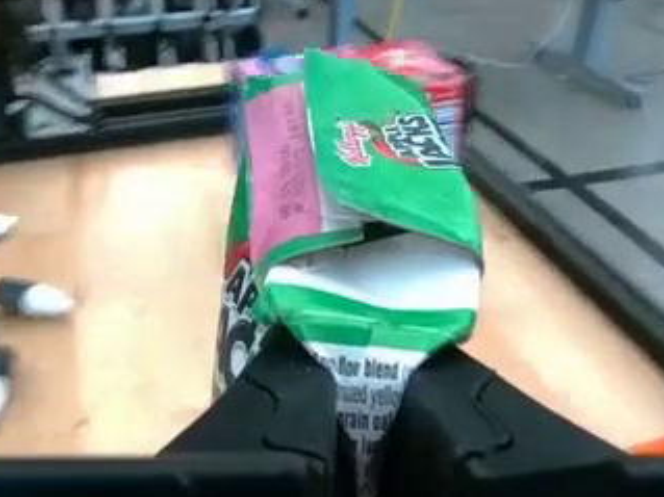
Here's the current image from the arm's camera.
[INFO] estimated depth of the green cereal box @ <361, 221>: 3.6 inches
[INFO] distance from camera to the spot at pixel <658, 385>: 14.5 inches
[INFO] real distance the spot at pixel <88, 352> to the green cereal box @ <361, 221>: 12.5 inches
